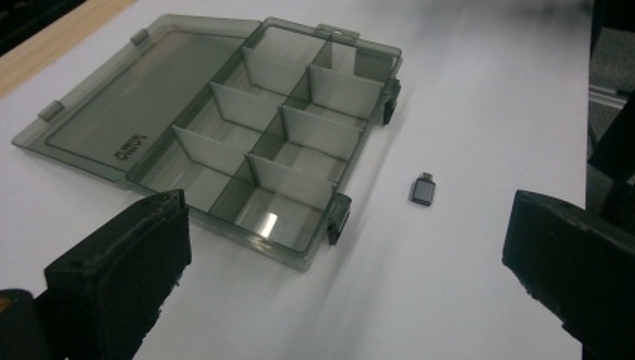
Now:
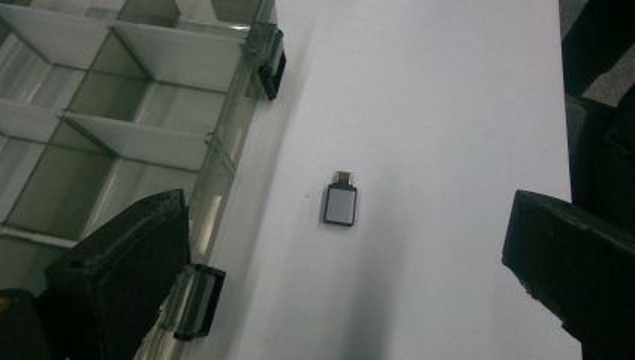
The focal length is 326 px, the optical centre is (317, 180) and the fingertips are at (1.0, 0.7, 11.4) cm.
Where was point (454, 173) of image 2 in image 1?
[500, 185]
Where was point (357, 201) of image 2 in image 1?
[434, 191]
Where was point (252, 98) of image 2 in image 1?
[376, 120]
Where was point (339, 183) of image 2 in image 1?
[424, 178]
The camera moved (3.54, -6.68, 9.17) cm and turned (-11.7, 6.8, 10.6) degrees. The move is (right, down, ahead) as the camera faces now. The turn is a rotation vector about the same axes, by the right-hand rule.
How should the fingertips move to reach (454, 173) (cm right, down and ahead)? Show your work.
Same point in image 1: (500, 185)
Lens distortion: small
With the camera's turn undone = (500, 185) rotated by (11.7, -6.8, -10.6) degrees = (448, 90)
Disparity in y = 90 - 173 = -83 px
Pixels from centre = 90 - 180 = -90 px
Depth = (focal length · move down - pixels from centre · move ahead) / disparity = (326 · (-6.68) - (-90) · 9.17) / (-83) = (-2177.68 - (-825.3)) / (-83) = -1352.38 / (-83) = 16.3 cm
Right of the camera = (x - centre x) · depth / focal length = (454 - 317) · 16.3 / 326 = 6.8 cm
Down from the camera = (y - centre y) · depth / focal length = (173 - 180) · 16.3 / 326 = -0.4 cm
From the fingertips = (right, down, depth) - fingertips = (6.8, -0.4, 16.3) - (1.0, 0.7, 11.4) = (5.8, -1.1, 4.9) cm
Between the fingers? no
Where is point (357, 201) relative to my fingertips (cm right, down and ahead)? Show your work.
Same point in image 1: (434, 191)
Lens distortion: small
With the camera's turn undone = (434, 191) rotated by (11.7, -6.8, -10.6) degrees = (388, 107)
Disparity in y = 107 - 201 = -94 px
Pixels from centre = 107 - 180 = -73 px
Depth = (focal length · move down - pixels from centre · move ahead) / disparity = (326 · (-6.68) - (-73) · 9.17) / (-94) = (-2177.68 - (-669.41)) / (-94) = -1508.27 / (-94) = 16.0 cm
Right of the camera = (x - centre x) · depth / focal length = (357 - 317) · 16.0 / 326 = 2.0 cm
Down from the camera = (y - centre y) · depth / focal length = (201 - 180) · 16.0 / 326 = 1.0 cm
From the fingertips = (right, down, depth) - fingertips = (2.0, 1.0, 16.0) - (1.0, 0.7, 11.4) = (1.0, 0.3, 4.6) cm
Between the fingers? no
